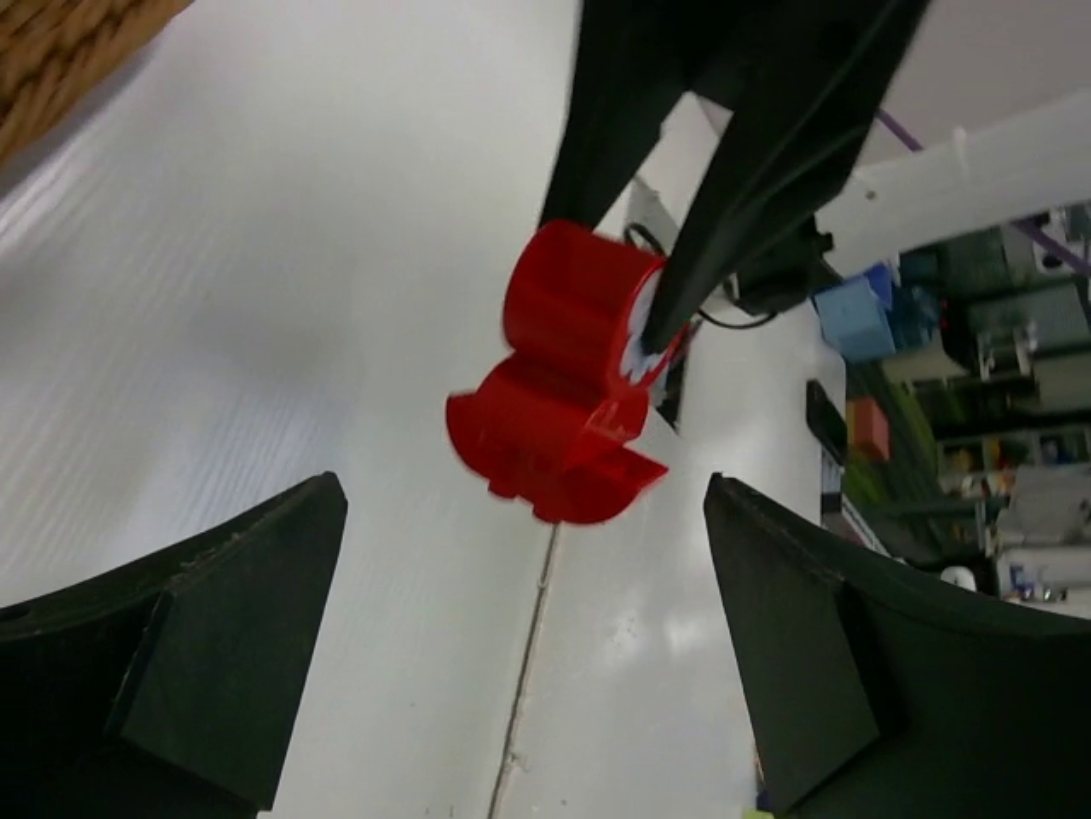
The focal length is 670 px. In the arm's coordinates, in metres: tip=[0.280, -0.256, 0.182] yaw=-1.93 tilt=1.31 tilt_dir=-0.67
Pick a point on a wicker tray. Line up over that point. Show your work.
Wicker tray: pixel (58, 43)
Spot straight below the gripper: (188, 546)
Offset right in the picture ≈ -0.084 m
Offset up in the picture ≈ 0.141 m
Picture right, in the arm's axes = (cos(yaw), sin(yaw)) = (cos(-1.93), sin(-1.93)) = (-0.352, -0.936)
Picture up, in the arm's axes = (-sin(yaw), cos(yaw)) = (0.936, -0.352)
Move = offset right × picture right + offset up × picture up = -0.084 × (-0.352, -0.936) + 0.141 × (0.936, -0.352) = (0.162, 0.029) m
Goal = tip + move = (0.280, -0.256) + (0.162, 0.029) = (0.442, -0.227) m
Distance to move = √(0.162² + 0.029²) = 0.165 m
Lined up to begin with (within 0.02 m)? 0.165 ≥ 0.02, so no
